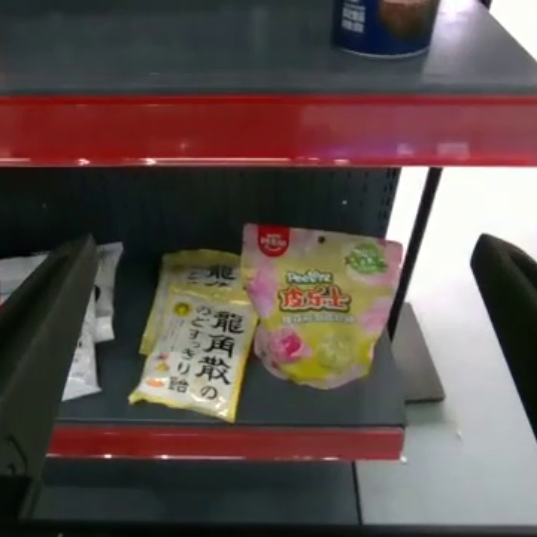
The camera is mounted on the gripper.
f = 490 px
Tell me the width of the yellow-white packet in the real world. (Unit: cm) Round it. Answer: ~11 cm
Estimate the distance from the camera to the pale green pouch. (Unit: cm) Round it. Answer: ~55 cm
What is the distance between the camera and the yellow-white packet (cm)? Round it. Answer: ~64 cm
